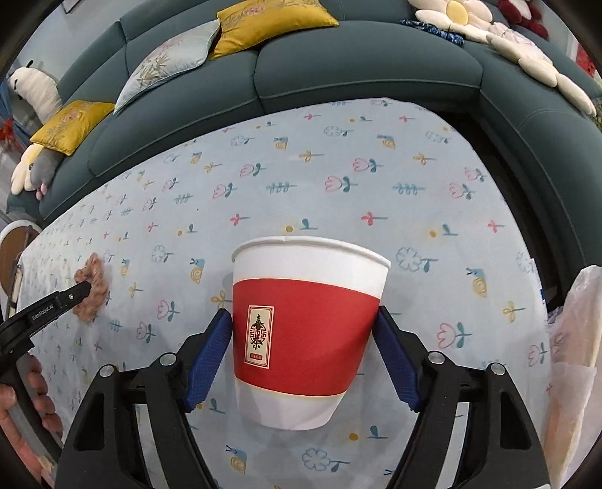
Query: Kindly provide the distance between pixel (326,55) and pixel (227,415). (Unit: centimetres) Round it.
Result: about 69 centimetres
Query: Could you figure out which of pixel (326,55) and pixel (478,279) is farther away?
Result: pixel (326,55)
Query: What distance separates pixel (227,415) from the camera (centimetres)? Round it.
Result: about 11 centimetres
